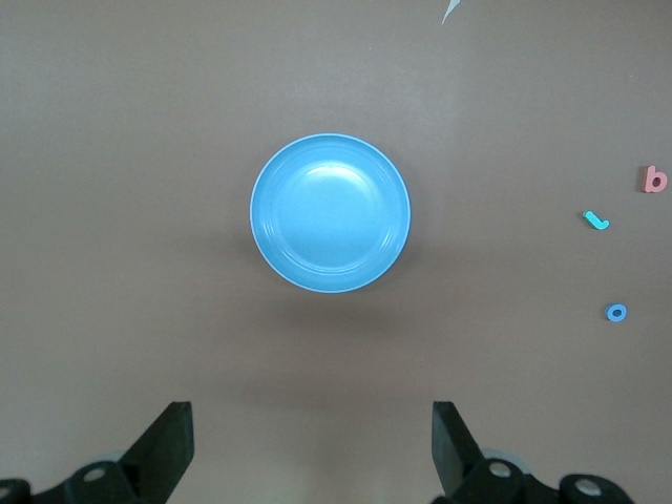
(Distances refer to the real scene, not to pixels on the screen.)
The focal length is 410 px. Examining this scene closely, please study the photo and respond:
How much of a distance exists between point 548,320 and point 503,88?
30.7cm

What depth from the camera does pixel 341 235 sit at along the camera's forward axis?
1.718ft

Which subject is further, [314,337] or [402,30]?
[314,337]

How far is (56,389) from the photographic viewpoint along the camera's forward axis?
595 millimetres

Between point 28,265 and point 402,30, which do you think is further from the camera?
point 28,265

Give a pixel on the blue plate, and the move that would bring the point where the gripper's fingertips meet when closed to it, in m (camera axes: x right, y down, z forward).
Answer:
(329, 211), offset (-0.002, -0.119, 0.354)

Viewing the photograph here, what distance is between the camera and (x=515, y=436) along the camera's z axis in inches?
23.08

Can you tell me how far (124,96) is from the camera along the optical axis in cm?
50.2

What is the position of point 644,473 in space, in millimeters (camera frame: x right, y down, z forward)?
(446, 317, 592)

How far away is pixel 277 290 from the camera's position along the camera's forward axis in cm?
55.0

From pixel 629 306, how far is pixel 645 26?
34.0 centimetres

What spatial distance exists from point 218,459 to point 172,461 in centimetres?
55.1

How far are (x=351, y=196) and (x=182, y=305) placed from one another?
276mm

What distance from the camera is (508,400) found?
0.574 metres

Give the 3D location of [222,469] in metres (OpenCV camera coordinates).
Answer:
(-0.179, 0.326, 0.616)

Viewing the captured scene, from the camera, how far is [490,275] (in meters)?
0.536

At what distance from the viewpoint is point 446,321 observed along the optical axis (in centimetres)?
55.2

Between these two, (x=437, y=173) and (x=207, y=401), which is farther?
(x=207, y=401)
